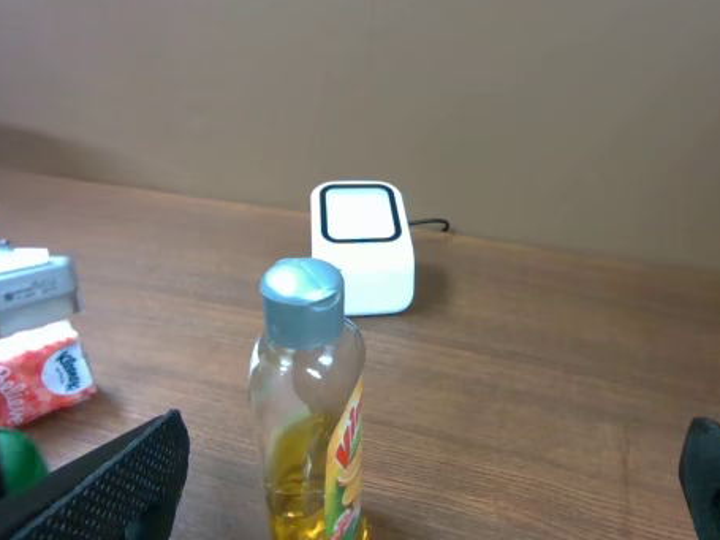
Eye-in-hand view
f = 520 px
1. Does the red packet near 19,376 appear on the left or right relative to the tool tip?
Left, I think.
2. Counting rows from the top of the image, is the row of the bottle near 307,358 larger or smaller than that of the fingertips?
The row number is smaller for the bottle near 307,358.
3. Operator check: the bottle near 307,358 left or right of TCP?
Left for the bottle near 307,358.
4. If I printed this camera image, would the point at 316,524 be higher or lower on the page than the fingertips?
In the camera image, the point at 316,524 appears lower than the fingertips.
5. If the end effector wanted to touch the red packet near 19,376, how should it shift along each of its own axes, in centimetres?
Move 25.3 centimeters left, 12.4 centimeters down and 17.6 centimeters forward.
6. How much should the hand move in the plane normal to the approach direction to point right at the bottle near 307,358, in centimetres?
The alignment correction needed for the bottle near 307,358 in the gripper's own frame is 4.9 centimeters left and 4.6 centimeters down.
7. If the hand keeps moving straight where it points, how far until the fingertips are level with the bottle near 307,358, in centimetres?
Roughly 8.8 centimeters ahead of the tips.
